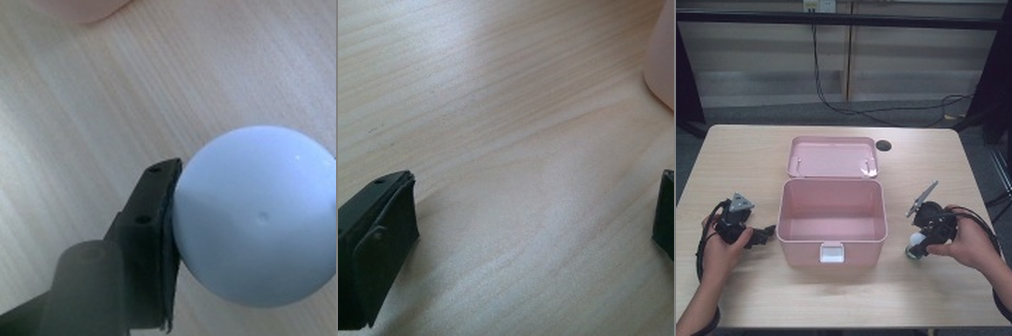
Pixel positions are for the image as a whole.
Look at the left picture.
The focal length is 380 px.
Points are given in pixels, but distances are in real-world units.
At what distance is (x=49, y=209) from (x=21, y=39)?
6.9 centimetres

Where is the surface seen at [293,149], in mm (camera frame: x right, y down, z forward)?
(29, -4, 84)

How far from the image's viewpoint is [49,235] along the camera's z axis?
0.532ft

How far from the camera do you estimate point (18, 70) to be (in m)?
0.163

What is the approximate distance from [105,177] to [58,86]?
0.041 m

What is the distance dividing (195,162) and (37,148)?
0.310 ft

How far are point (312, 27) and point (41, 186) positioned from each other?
125 millimetres

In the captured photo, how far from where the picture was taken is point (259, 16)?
0.144 meters

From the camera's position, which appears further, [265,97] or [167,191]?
[265,97]

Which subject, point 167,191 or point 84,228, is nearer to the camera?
point 167,191

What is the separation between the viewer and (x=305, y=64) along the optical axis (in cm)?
14.1

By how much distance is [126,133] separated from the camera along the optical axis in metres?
0.155

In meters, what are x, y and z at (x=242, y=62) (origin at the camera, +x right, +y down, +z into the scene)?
(0.029, -0.041, 0.146)

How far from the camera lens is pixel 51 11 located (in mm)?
140

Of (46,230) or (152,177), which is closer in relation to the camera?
(152,177)

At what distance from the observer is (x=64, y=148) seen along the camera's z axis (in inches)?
6.30

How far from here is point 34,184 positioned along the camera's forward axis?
6.41 inches
